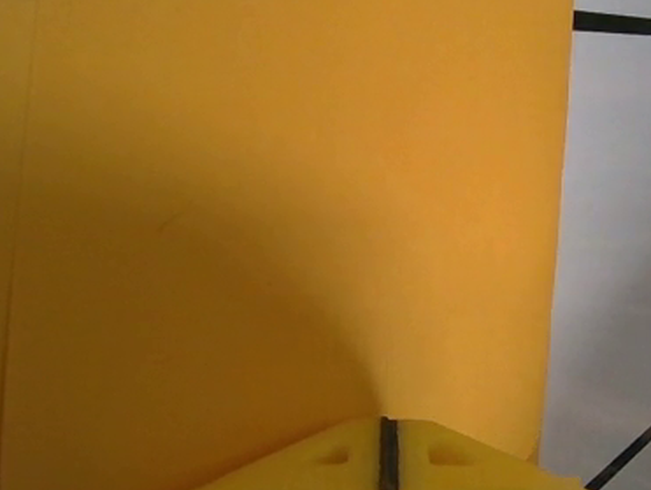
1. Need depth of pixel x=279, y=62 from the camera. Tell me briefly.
Estimated at 0.084 meters.
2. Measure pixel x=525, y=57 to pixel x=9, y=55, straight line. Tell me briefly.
approx 0.086 meters
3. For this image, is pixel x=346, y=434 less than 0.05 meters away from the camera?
no
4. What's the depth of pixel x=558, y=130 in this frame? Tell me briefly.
0.129 meters.
